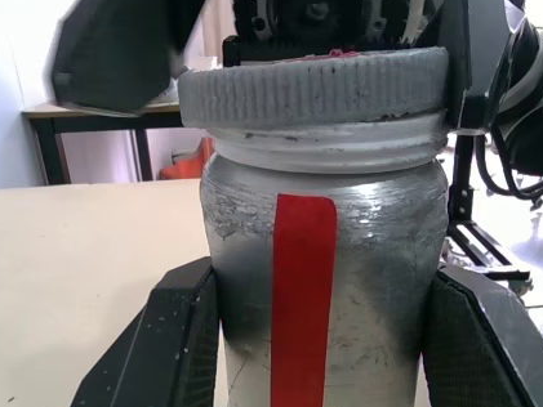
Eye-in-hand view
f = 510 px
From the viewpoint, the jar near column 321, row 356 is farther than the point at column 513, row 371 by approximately 2.0 centimetres.
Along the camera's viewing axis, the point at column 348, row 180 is 7.5 centimetres out.
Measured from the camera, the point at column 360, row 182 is 7.5 centimetres away.
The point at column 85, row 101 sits 10.7 centimetres from the camera.
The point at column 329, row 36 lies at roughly 15.2 centimetres from the camera.
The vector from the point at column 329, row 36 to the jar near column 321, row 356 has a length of 10.3 centimetres.
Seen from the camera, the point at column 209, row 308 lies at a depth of 8.7 centimetres.
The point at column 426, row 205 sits 7.9 centimetres from the camera.
